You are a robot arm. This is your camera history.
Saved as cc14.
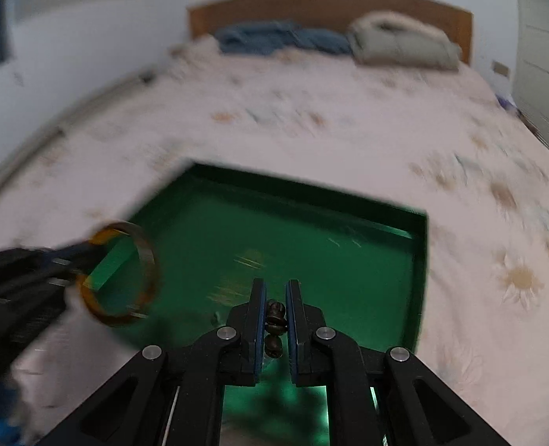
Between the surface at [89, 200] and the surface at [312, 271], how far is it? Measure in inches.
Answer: ~15.4 inches
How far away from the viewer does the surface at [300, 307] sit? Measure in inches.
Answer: ~3.6 inches
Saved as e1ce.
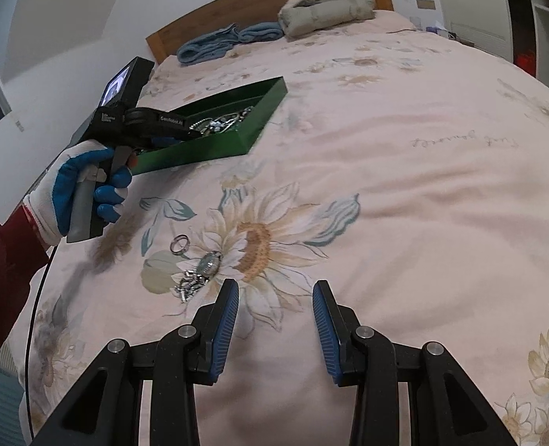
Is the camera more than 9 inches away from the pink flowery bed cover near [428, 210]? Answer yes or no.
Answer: No
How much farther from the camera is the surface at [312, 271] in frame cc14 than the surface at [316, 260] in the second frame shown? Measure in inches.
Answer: 2.1 inches
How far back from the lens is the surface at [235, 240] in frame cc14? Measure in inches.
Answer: ~9.4 inches
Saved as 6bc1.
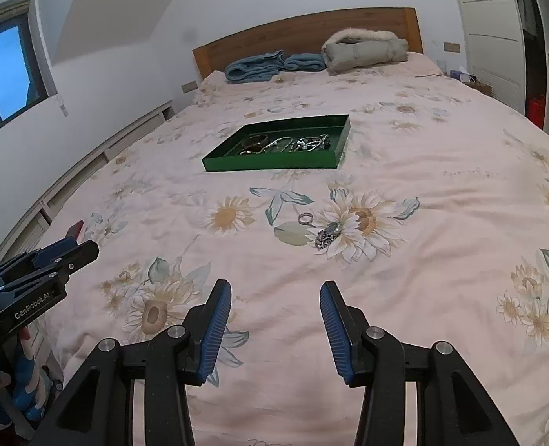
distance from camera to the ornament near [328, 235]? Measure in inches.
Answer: ~11.5 inches
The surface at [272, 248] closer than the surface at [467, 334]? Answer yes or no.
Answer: No
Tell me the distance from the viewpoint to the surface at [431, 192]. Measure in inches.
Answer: ~11.3 inches
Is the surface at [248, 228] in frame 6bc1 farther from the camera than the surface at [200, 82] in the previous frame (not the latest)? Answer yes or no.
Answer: No
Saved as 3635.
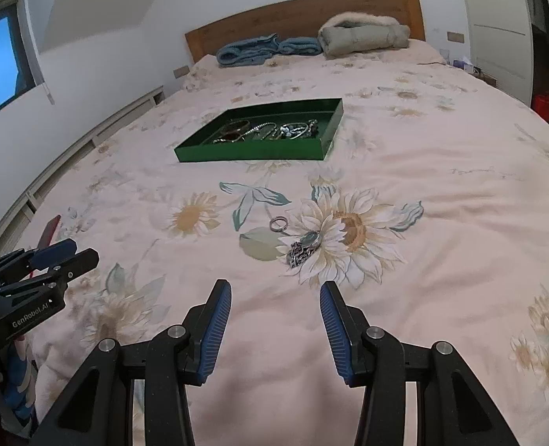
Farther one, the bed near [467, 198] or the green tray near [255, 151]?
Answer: The green tray
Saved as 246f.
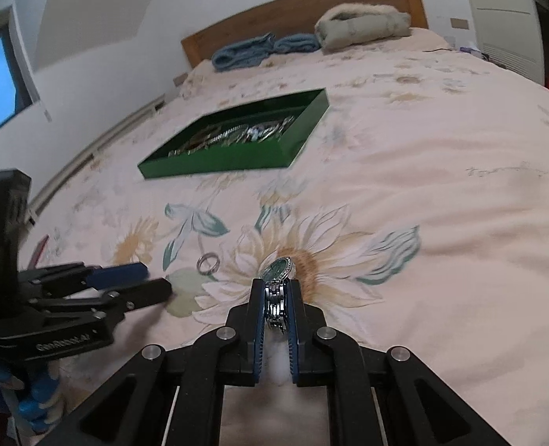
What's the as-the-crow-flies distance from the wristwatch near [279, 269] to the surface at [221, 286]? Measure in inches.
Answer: ~2.1 inches
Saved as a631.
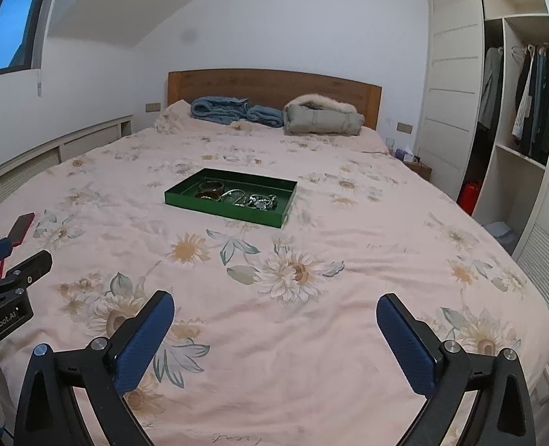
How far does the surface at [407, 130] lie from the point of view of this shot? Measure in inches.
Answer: ~75.9 inches
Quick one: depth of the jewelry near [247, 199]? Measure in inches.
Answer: ~23.9 inches
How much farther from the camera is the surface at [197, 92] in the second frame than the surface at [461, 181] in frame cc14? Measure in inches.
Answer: 17.2 inches
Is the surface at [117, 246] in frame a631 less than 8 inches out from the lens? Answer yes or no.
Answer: No
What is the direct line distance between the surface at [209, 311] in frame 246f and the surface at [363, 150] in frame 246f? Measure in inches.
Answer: ~8.1 inches
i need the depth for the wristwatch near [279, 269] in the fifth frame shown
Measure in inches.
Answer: ~5.5 inches
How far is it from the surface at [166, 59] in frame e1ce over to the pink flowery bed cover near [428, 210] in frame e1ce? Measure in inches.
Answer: ~75.4 inches
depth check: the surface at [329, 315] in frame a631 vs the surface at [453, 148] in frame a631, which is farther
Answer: The surface at [453, 148] in frame a631
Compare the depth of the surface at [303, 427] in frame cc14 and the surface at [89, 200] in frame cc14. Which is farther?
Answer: The surface at [89, 200] in frame cc14
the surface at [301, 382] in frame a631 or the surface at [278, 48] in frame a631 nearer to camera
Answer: The surface at [301, 382] in frame a631
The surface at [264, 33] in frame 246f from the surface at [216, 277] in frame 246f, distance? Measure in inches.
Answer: ~72.1 inches
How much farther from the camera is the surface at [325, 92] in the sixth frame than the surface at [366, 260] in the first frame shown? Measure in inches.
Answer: 61.3 inches
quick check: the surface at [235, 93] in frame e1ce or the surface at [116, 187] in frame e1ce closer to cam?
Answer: The surface at [116, 187] in frame e1ce
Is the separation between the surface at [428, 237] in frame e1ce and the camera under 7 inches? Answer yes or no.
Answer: Yes
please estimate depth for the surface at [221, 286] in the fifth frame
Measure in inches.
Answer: ~6.5 inches
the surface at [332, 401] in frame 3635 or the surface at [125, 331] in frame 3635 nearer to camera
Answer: The surface at [332, 401] in frame 3635
